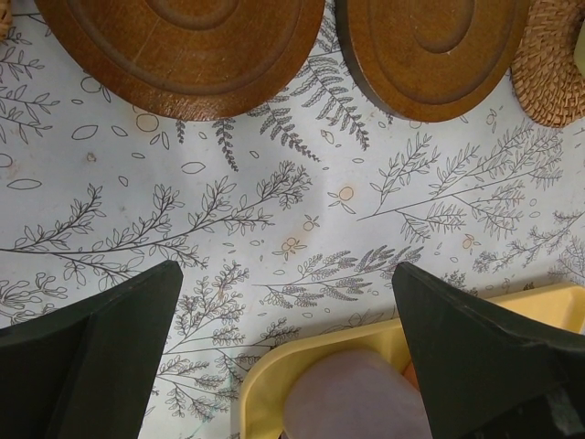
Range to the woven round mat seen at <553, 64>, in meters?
Approximately 0.212 m.
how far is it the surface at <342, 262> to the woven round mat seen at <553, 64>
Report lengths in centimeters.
Approximately 17.5 cm.
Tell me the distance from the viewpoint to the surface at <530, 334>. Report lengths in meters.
Approximately 0.075 m.
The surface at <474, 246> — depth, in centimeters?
Approximately 24.9 cm.
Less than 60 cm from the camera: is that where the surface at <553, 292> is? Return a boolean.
True
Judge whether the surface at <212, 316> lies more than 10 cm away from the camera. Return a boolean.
True
